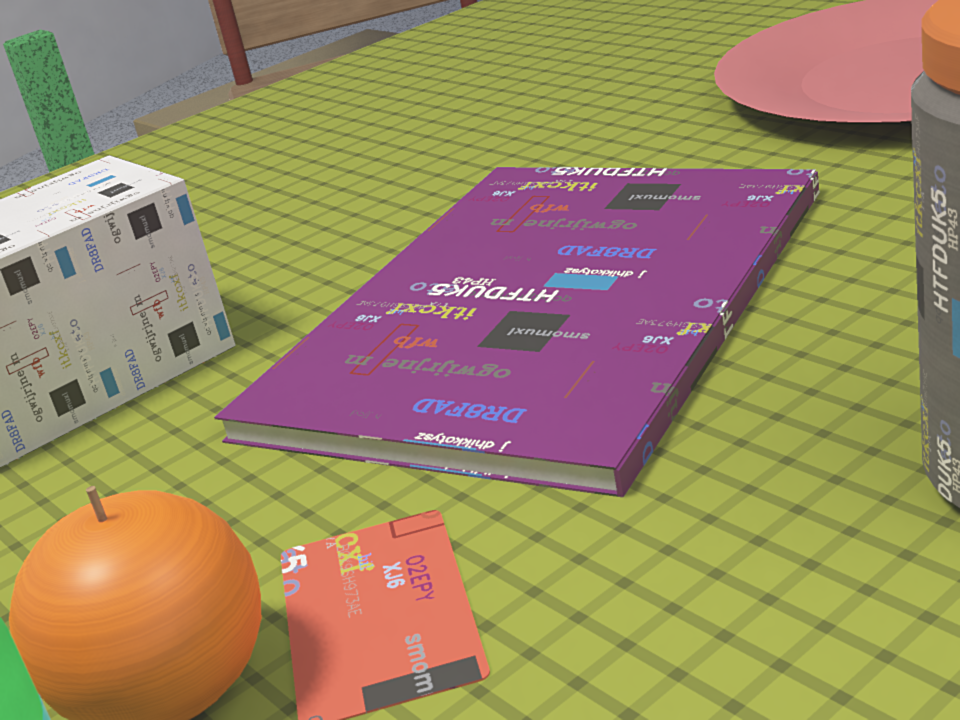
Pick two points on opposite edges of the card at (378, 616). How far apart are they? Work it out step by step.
Real size ≈ 5.4 cm
Edge pixels: (290, 641), (465, 593)
Apparent size = √((465 − 290)² + (641 − 593)²) = 181 px
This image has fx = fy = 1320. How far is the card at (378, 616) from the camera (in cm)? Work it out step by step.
Depth = focal length × real size / apparent size = 1320 × 5.4 / 181 = 39.4 cm
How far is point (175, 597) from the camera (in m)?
0.340
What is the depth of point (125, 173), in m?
0.559
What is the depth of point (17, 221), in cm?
53.0
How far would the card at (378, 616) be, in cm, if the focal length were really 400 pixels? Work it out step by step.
Depth = focal length × real size / apparent size = 400 × 5.4 / 181 = 11.9 cm
